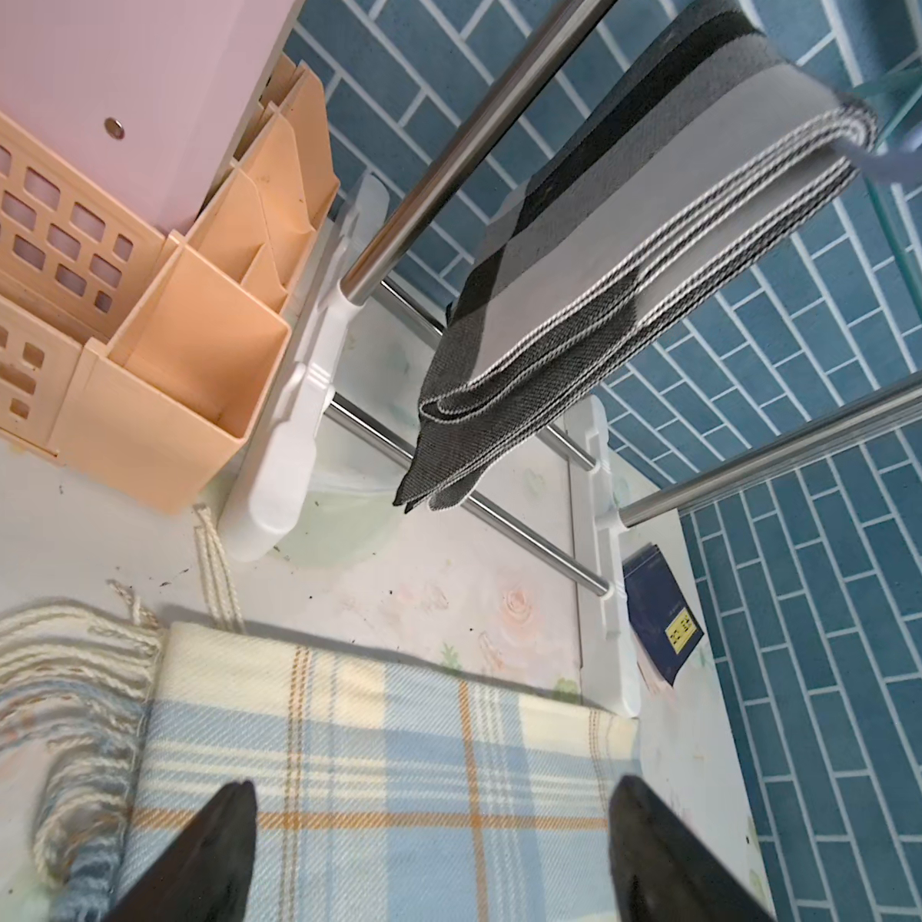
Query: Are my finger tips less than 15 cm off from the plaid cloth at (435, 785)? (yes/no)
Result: no
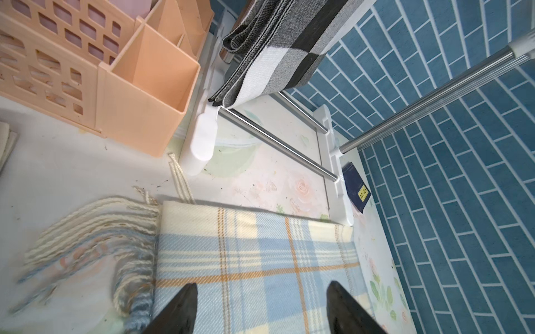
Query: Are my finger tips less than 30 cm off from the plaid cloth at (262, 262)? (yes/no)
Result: yes
